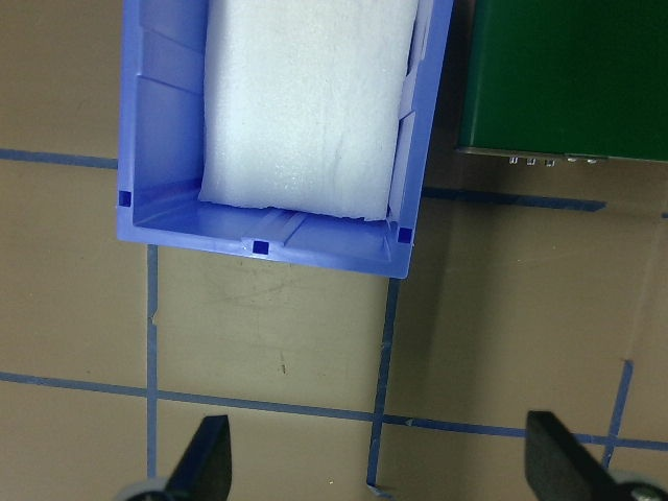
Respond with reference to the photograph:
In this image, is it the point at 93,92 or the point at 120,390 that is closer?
the point at 93,92

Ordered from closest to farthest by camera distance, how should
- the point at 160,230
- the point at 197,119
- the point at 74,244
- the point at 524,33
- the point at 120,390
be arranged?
1. the point at 160,230
2. the point at 524,33
3. the point at 197,119
4. the point at 74,244
5. the point at 120,390

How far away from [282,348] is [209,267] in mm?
112

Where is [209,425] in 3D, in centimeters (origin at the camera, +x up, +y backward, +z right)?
(-4.9, -13.7, -3.8)

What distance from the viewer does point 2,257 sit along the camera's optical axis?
19.81 inches

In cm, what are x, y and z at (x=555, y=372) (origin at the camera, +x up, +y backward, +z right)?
(-12.5, -50.0, 21.8)

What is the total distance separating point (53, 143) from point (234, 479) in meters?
0.405

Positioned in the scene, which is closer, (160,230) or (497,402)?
(160,230)

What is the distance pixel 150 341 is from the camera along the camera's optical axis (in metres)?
0.517

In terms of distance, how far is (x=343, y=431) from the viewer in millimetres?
530

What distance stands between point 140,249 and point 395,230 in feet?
0.930

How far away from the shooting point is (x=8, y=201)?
0.488 m

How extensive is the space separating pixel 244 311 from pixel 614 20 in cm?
40.6

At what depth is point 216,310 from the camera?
0.504m

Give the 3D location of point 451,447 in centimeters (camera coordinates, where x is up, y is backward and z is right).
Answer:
(-21.3, -52.8, 11.7)

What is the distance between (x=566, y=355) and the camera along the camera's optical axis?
495 millimetres

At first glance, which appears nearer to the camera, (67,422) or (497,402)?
(497,402)

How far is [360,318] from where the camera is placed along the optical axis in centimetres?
49.7

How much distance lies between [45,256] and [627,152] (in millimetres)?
546

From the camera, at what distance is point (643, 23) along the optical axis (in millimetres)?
354

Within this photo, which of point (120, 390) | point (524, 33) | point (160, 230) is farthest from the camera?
point (120, 390)

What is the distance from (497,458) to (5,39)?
644 millimetres

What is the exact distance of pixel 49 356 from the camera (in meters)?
0.529
